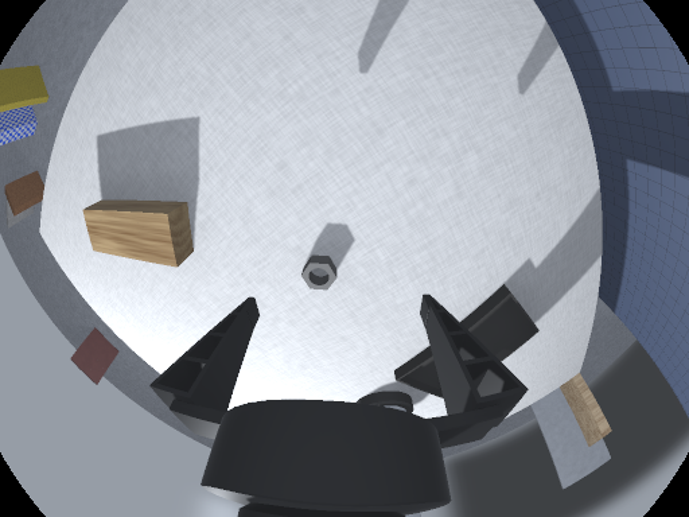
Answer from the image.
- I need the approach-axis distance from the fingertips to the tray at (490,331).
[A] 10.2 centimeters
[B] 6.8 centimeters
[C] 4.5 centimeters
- [B] 6.8 centimeters
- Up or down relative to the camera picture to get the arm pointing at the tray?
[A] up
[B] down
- [B] down
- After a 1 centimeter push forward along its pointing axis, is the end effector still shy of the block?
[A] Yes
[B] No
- [A] Yes
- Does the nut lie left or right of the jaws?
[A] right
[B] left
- [B] left
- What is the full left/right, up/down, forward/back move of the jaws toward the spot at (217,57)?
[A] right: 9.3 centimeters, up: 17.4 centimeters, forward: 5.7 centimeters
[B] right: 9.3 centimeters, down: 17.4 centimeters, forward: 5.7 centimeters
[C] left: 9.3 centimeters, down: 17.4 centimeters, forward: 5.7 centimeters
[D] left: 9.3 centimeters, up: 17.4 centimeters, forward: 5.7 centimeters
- [D] left: 9.3 centimeters, up: 17.4 centimeters, forward: 5.7 centimeters
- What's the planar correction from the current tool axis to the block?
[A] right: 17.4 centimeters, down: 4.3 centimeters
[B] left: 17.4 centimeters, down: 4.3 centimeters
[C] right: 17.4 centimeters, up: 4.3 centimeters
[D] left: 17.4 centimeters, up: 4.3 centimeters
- [D] left: 17.4 centimeters, up: 4.3 centimeters
